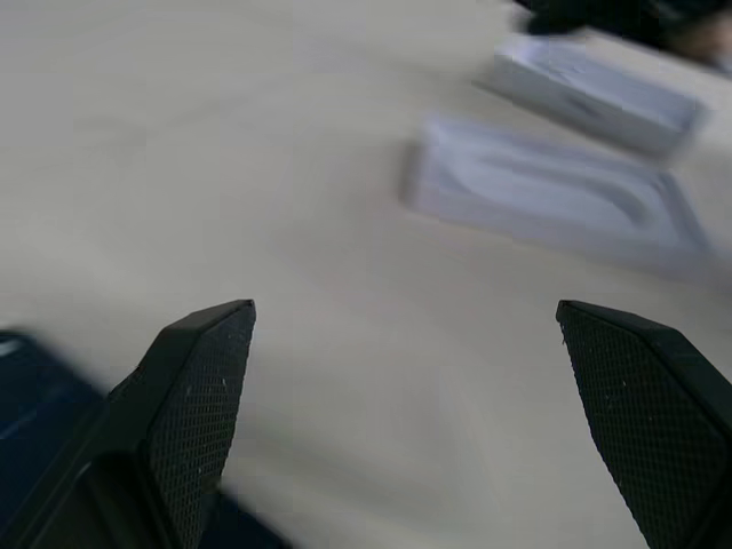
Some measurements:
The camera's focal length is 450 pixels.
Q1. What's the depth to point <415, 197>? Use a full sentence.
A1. Along the camera's viewing axis, point <415, 197> is 260 millimeters out.

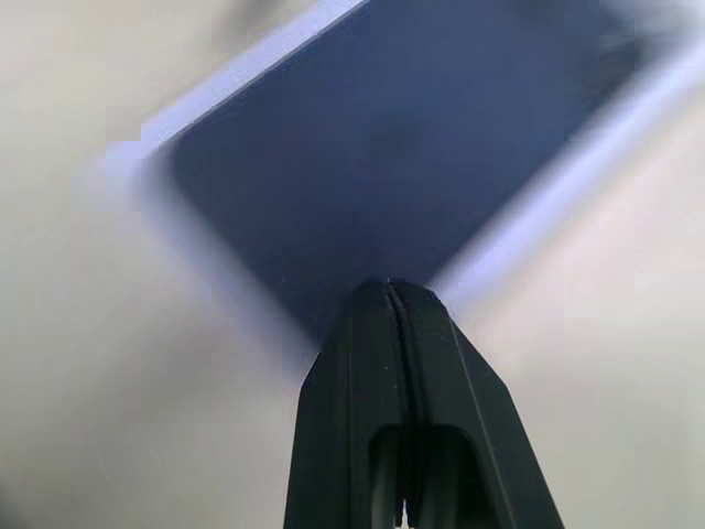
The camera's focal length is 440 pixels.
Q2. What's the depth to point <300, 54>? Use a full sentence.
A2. Along the camera's viewing axis, point <300, 54> is 115 millimeters out.

